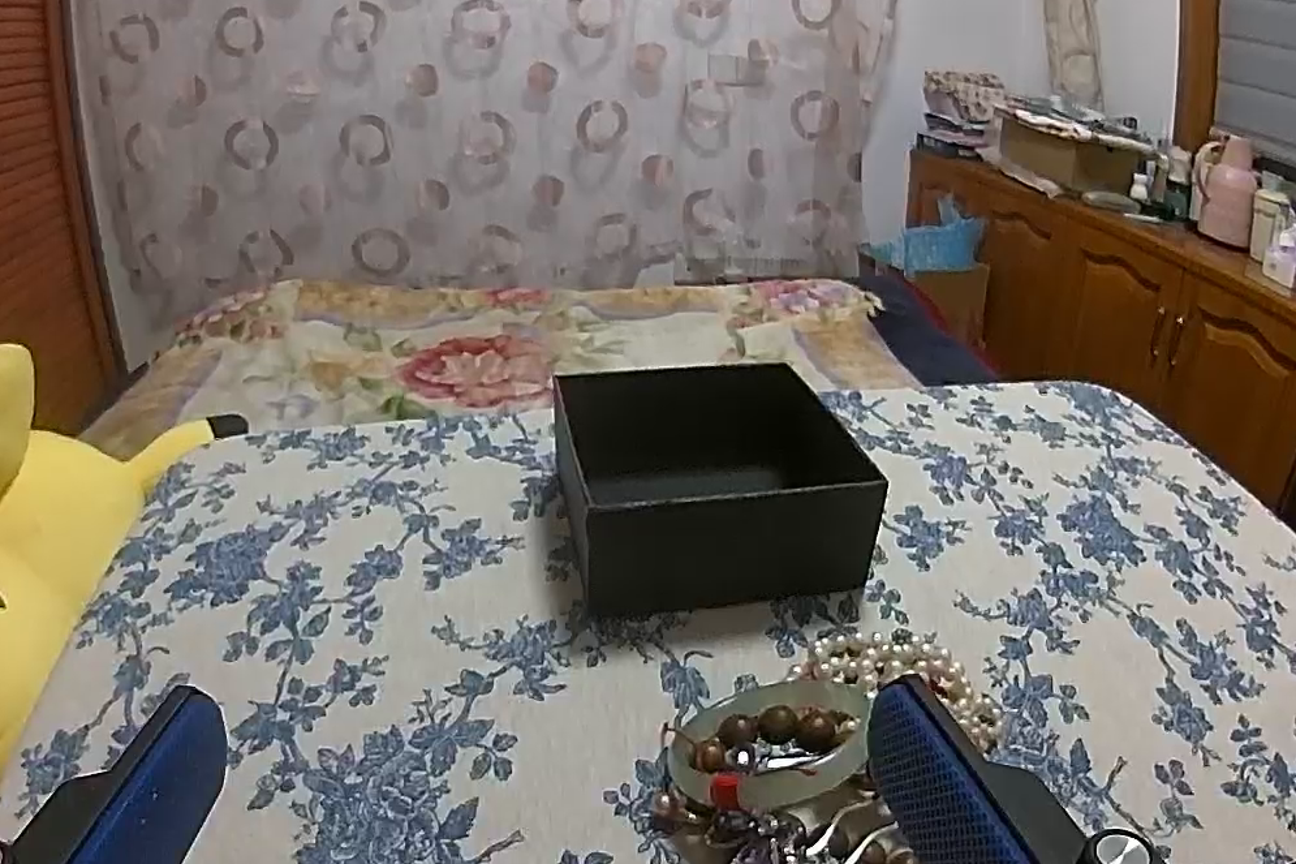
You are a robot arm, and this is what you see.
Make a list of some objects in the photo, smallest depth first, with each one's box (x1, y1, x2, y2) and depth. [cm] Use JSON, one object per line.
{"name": "pale jade bangle", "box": [667, 680, 869, 812], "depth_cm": 21.6}
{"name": "white pearl necklace", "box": [788, 631, 1002, 753], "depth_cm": 28.1}
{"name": "black open box", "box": [554, 364, 887, 615], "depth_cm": 41.3}
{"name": "wooden cabinet", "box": [1056, 229, 1185, 413], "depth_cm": 136.5}
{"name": "wooden cabinet", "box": [979, 189, 1068, 379], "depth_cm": 168.3}

